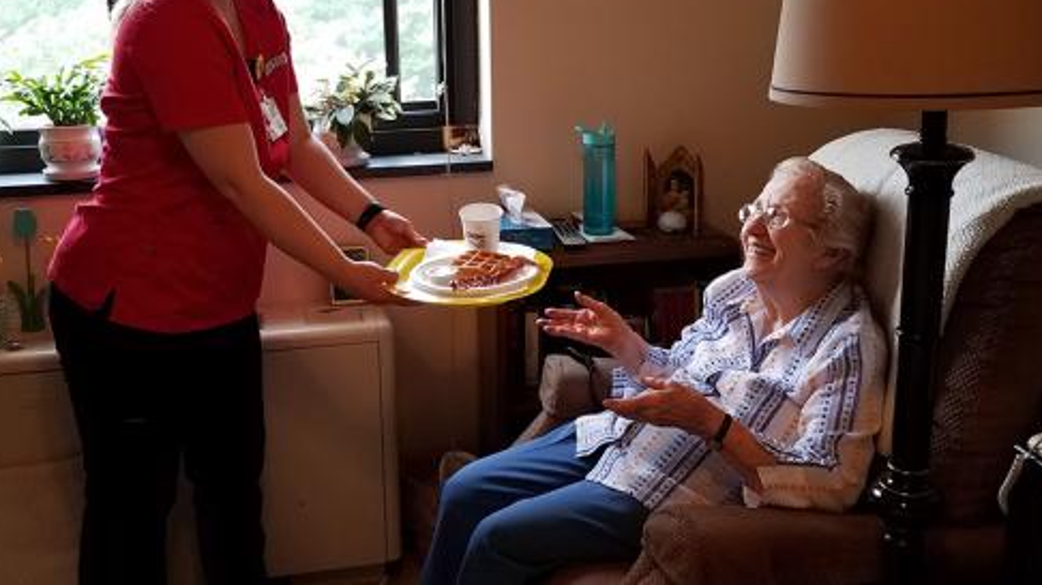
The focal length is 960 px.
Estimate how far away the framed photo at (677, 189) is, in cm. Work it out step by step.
Edge pixels: (676, 146), (676, 232)
Real size ~ 21.5 cm
Size in pixels = 232 - 146 = 86 px
Distance = focal length * real size / size in pixels = 960 * 21.5 / 86 = 240.0 cm
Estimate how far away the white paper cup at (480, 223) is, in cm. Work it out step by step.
Edge pixels: (480, 202), (480, 250)
Real size ~ 9.7 cm
Size in pixels = 250 - 202 = 48 px
Distance = focal length * real size / size in pixels = 960 * 9.7 / 48 = 194.0 cm
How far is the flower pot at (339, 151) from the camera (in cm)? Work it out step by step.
Edge pixels: (324, 130), (361, 167)
Real size ~ 12.3 cm
Size in pixels = sqrt((361 - 324)**2 + (167 - 130)**2) = 52 px
Distance = focal length * real size / size in pixels = 960 * 12.3 / 52 = 227.1 cm
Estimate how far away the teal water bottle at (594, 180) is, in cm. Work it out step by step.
Edge pixels: (596, 126), (602, 236)
Real size ~ 26.8 cm
Size in pixels = sqrt((602 - 596)**2 + (236 - 126)**2) = 110 px
Distance = focal length * real size / size in pixels = 960 * 26.8 / 110 = 233.9 cm
